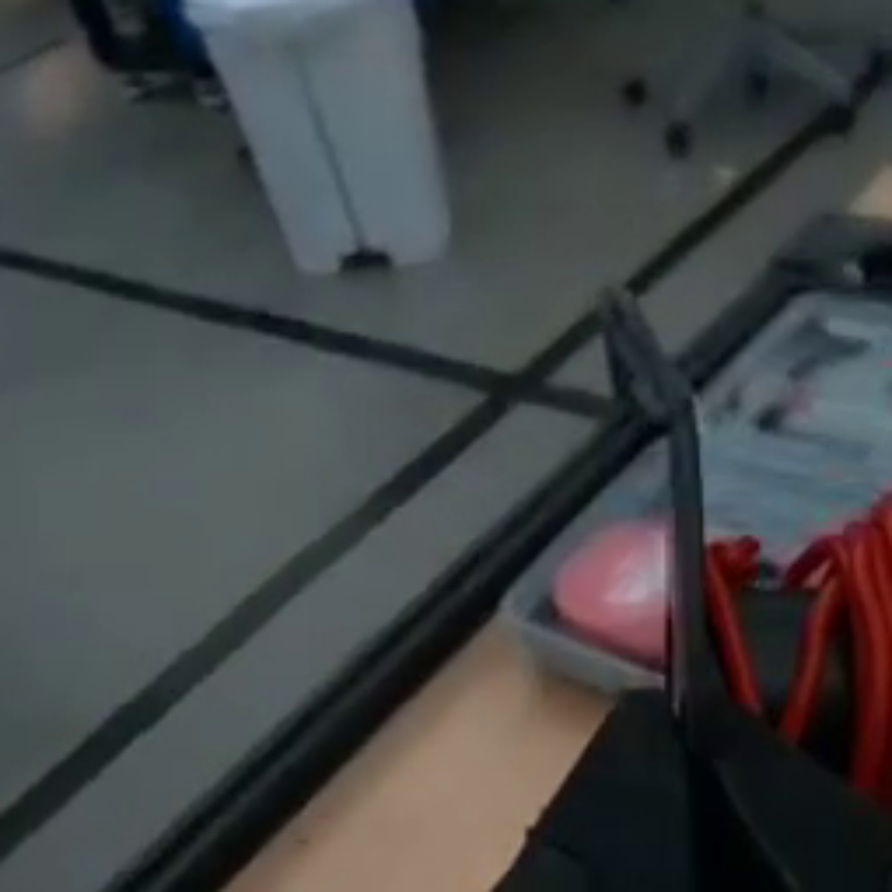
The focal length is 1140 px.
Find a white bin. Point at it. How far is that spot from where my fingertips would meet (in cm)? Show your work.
Where the fingertips would meet: pixel (703, 757), depth ~ 11.0 cm
White bin: pixel (299, 8), depth ~ 210.0 cm
Forward = object depth - fingertip depth = 210.0 - 11.0 = 199.0 cm
Right of the fingertips ~ -56.9 cm
Down from the fingertips ~ -104.6 cm
Total distance = sqrt(forward**2 + right**2 + down**2) = sqrt(199.0**2 + (-56.9)**2 + (-104.6)**2) = 231.9 cm
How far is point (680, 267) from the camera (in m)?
2.303
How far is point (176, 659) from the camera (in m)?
1.650
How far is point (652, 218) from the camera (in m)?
2.492
